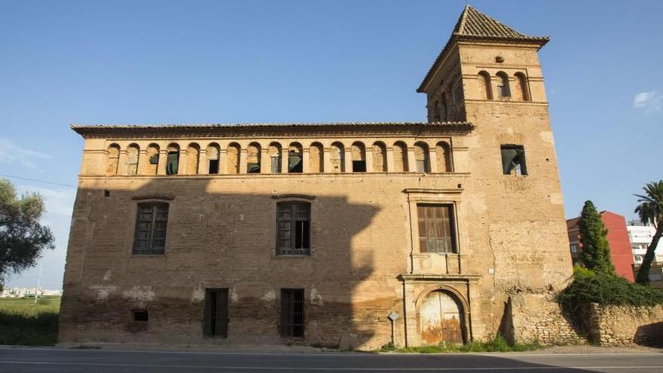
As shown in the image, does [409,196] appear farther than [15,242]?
No

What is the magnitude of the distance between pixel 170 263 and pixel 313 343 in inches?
264

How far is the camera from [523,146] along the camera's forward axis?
19078mm

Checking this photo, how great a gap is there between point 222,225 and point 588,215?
2636 centimetres

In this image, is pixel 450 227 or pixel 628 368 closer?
pixel 628 368

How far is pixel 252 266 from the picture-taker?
17203 mm

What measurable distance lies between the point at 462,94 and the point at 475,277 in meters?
8.51

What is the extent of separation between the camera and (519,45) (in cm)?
2081

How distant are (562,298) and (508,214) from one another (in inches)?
154

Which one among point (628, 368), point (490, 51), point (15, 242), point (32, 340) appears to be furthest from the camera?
point (15, 242)

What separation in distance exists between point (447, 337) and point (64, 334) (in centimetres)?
1518

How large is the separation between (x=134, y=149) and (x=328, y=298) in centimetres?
1106

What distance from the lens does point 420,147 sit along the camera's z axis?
1912cm

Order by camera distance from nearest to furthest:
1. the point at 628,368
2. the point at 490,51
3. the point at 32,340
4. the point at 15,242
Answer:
the point at 628,368 < the point at 32,340 < the point at 490,51 < the point at 15,242

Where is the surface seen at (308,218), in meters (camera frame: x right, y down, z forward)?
(-0.99, 1.36, 18.06)

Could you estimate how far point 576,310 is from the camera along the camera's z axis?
16.9 m

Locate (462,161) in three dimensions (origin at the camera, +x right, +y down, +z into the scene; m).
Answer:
(5.79, -1.10, 18.64)

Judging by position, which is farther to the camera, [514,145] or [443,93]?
[443,93]

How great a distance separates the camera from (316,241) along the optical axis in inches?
688

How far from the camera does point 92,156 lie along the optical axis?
18.8 metres

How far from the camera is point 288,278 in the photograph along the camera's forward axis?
17078mm

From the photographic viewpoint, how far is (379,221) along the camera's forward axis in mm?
17688

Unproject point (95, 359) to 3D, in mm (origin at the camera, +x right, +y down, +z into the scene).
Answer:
(-6704, 4897, 11945)
